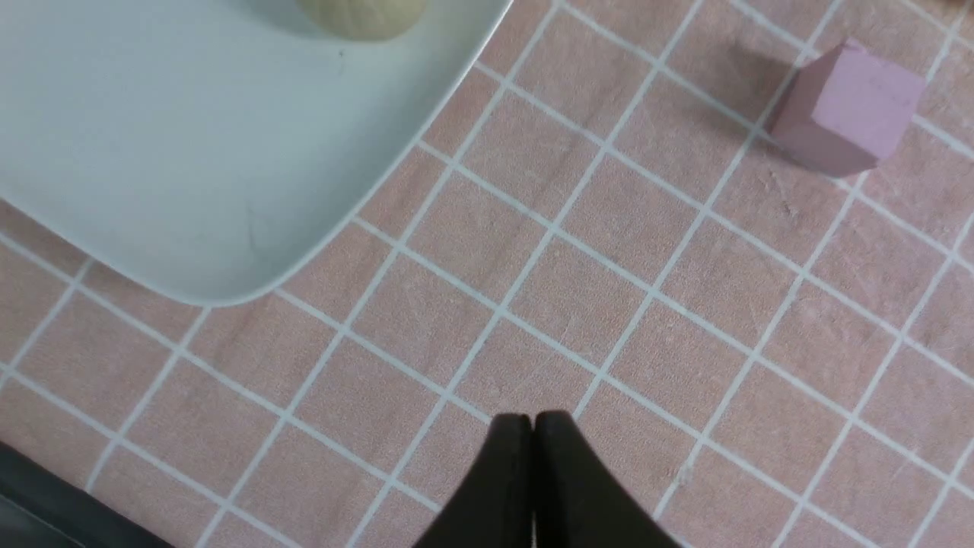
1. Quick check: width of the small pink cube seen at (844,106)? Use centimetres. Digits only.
5.0
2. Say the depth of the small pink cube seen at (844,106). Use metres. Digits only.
0.255
